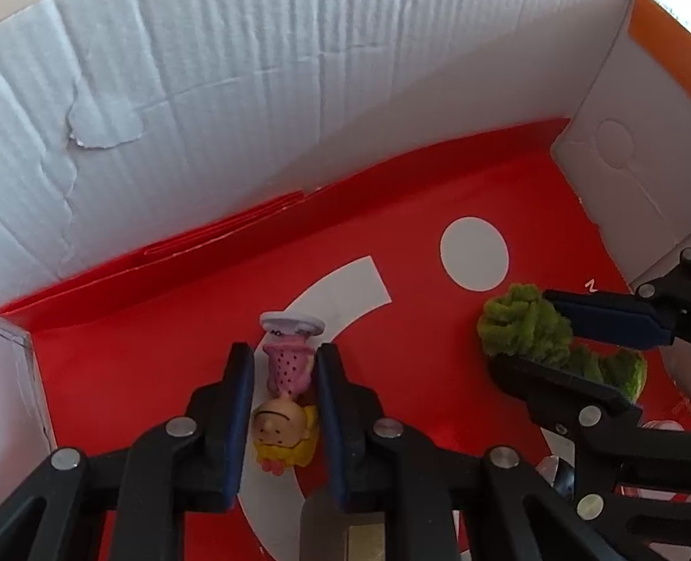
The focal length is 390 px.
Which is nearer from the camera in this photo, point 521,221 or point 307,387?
point 307,387

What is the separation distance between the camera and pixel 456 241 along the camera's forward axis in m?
0.17

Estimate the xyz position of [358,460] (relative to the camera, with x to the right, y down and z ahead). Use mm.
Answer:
(4, 40, 79)

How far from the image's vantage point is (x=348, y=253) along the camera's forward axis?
0.526 ft

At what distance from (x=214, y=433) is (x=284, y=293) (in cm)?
7.7

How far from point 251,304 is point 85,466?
0.303ft

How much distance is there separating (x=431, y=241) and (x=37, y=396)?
0.611ft

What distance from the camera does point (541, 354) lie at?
13.4cm

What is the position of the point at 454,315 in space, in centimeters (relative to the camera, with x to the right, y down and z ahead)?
(4.6, 1.5, 15.8)

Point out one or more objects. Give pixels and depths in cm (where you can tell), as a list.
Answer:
- cardboard box [219,124]
- small rigid figurine [286,406]: 11.1 cm

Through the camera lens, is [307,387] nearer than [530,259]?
Yes

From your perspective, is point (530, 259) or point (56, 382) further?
point (530, 259)

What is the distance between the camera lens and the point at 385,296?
15.7cm

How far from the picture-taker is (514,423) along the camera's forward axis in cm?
14.6

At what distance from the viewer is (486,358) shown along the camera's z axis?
0.497 ft

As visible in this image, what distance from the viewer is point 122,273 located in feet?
0.42

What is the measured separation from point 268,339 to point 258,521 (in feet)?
0.23

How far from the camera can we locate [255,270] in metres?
0.15
